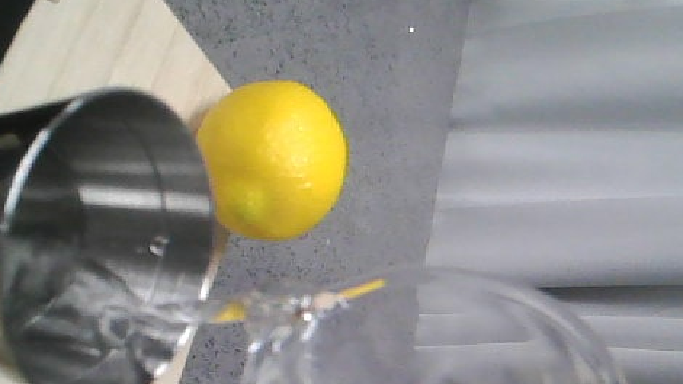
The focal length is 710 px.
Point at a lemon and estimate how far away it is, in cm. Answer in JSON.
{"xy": [271, 140], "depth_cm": 29.0}
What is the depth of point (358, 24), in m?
0.534
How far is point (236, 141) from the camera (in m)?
0.289
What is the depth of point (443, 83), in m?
0.738
